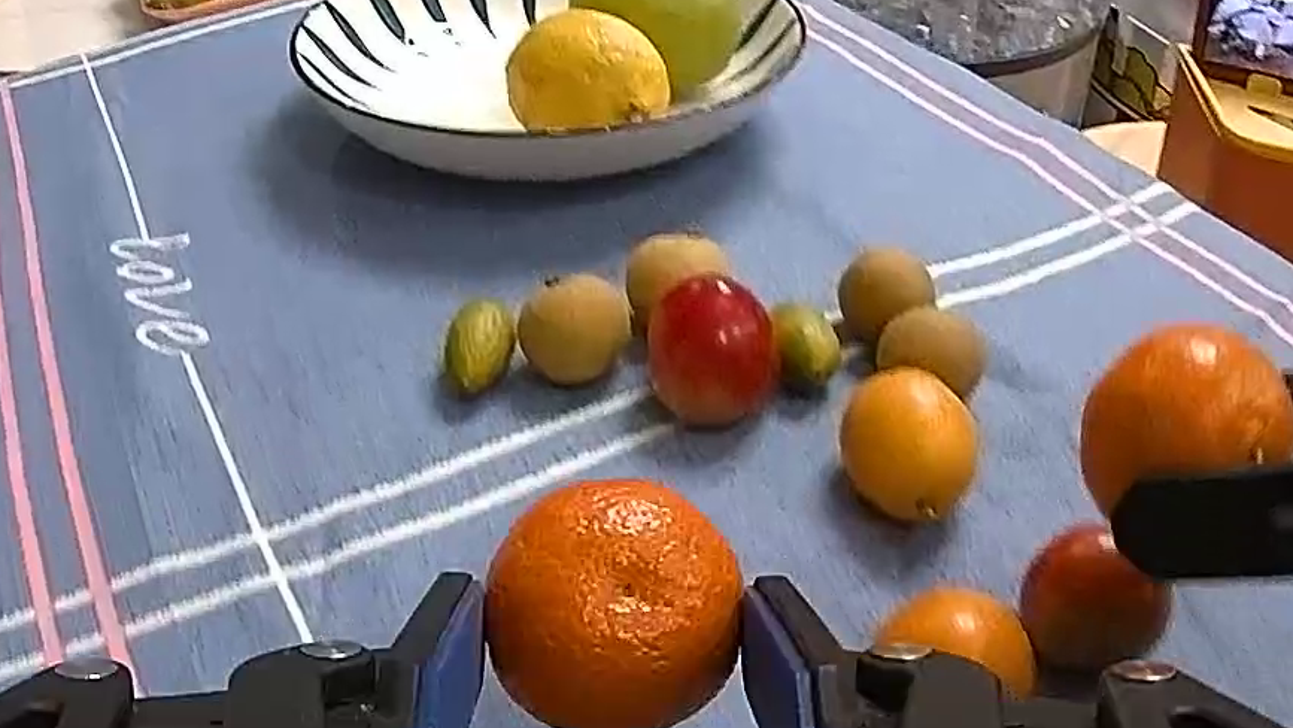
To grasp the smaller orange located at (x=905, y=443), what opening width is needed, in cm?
3.0 centimetres.

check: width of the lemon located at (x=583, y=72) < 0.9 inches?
No.

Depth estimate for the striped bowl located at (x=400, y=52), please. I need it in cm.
42.0 centimetres.

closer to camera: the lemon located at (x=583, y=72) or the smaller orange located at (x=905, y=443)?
The smaller orange.

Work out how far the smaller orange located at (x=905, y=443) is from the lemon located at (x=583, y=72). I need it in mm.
158 millimetres.

